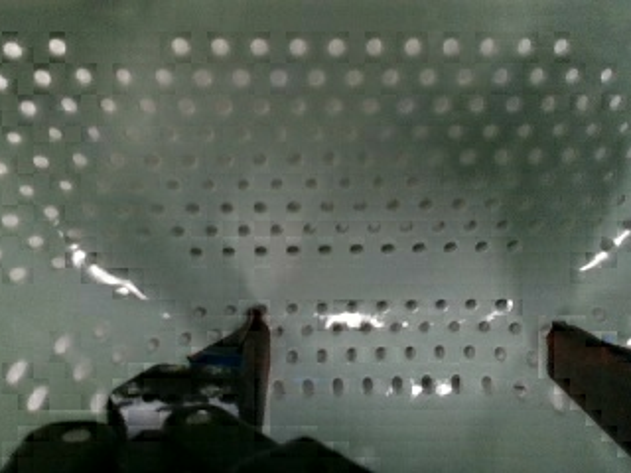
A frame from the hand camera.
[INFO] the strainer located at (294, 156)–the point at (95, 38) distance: 0.064m
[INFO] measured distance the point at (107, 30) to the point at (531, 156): 0.127m
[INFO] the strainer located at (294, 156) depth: 0.176m
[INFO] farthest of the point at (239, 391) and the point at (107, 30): The point at (107, 30)
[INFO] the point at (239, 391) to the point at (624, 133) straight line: 0.141m
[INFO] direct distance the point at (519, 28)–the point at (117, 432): 0.149m
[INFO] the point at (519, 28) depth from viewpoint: 0.175m
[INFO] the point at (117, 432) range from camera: 0.105m
